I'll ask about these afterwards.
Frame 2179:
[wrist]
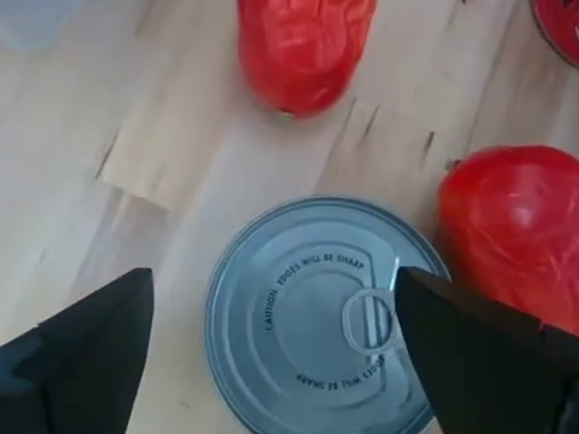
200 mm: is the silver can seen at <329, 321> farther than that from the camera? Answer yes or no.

no

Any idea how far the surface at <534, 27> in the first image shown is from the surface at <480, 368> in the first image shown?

Straight line: 201 mm.

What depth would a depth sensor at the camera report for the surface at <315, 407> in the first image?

I'd say 151 mm.

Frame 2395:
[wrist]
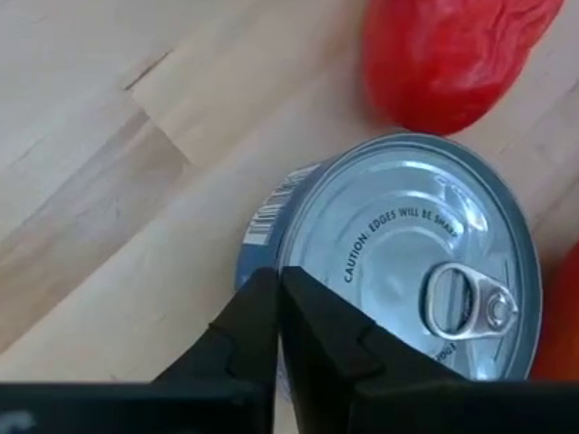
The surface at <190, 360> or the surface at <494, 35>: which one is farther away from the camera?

I'd go with the surface at <494, 35>.

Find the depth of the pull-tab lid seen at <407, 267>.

Around 129 mm.

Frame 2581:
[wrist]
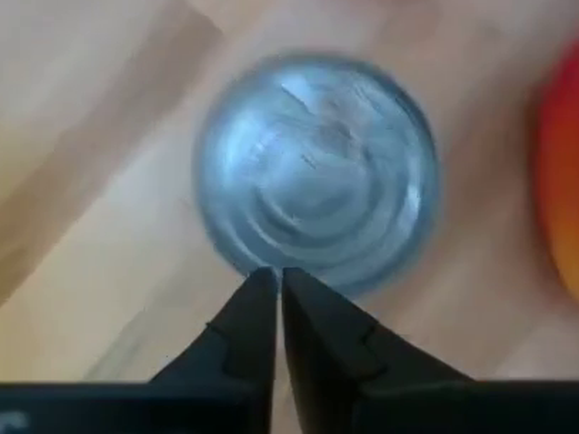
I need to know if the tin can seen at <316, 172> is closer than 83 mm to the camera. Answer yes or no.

no

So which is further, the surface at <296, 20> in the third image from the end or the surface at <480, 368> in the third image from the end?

It would be the surface at <296, 20> in the third image from the end.

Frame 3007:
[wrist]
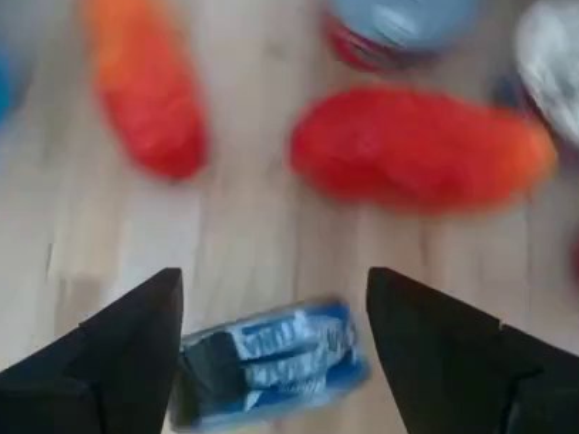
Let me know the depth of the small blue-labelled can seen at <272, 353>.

It's roughly 158 mm from the lens.

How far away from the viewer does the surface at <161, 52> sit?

Somewhere near 220 mm.

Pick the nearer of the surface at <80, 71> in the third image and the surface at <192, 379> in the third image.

The surface at <192, 379> in the third image is closer.

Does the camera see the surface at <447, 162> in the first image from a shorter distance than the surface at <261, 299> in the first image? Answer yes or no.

no

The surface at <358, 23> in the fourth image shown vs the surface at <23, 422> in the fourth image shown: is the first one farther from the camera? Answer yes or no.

yes

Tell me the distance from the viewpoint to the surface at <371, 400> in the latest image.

Its depth is about 237 mm.

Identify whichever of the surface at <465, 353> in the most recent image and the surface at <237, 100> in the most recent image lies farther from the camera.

The farther one is the surface at <237, 100> in the most recent image.

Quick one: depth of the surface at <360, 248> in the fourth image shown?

I'd estimate 254 mm.

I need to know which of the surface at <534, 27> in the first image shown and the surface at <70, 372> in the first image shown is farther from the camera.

The surface at <534, 27> in the first image shown is farther.

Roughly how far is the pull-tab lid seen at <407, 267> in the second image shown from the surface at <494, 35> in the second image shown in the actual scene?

Looks like 68 mm.

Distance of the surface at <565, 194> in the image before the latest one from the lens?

I'd say 177 mm.

